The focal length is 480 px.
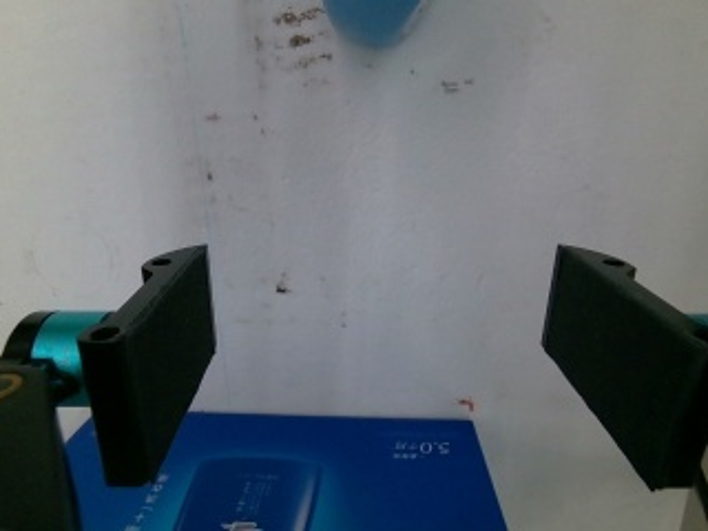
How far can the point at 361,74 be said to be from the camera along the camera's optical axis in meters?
0.245

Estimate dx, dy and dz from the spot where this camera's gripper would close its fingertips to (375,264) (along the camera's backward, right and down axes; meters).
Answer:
(-0.162, 0.006, -0.008)

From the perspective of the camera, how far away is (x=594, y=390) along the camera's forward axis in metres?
0.093

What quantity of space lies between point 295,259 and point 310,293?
0.072 feet

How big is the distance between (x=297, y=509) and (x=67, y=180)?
21.8cm

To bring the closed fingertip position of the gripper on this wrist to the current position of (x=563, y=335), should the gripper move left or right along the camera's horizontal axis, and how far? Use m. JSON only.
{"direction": "right", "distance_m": 0.041}

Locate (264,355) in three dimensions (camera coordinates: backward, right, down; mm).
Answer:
(-295, -56, 55)

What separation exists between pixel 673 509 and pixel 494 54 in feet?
1.013

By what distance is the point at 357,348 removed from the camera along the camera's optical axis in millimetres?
292

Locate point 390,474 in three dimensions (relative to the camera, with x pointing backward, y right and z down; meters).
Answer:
(-0.260, 0.020, 0.113)

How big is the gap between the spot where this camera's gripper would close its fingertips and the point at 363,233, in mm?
159

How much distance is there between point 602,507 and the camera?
0.320m

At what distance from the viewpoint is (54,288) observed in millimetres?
287

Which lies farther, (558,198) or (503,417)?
(503,417)

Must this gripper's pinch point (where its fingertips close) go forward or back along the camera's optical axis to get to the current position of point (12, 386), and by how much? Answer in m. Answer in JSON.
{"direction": "back", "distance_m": 0.050}

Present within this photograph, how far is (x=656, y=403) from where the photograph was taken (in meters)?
0.077

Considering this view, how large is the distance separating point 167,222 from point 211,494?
0.149 metres

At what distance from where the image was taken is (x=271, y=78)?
24.7 cm

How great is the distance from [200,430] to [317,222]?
0.481ft

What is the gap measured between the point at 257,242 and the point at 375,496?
0.150 meters

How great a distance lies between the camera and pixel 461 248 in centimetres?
27.2

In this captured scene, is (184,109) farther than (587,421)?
No

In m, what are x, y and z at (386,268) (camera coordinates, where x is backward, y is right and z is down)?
(-0.277, 0.018, 0.002)

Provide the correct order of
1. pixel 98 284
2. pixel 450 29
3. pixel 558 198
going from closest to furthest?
pixel 450 29, pixel 558 198, pixel 98 284

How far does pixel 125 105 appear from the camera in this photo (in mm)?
252

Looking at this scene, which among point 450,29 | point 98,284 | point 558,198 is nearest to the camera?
point 450,29

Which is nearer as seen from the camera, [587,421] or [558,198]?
[558,198]
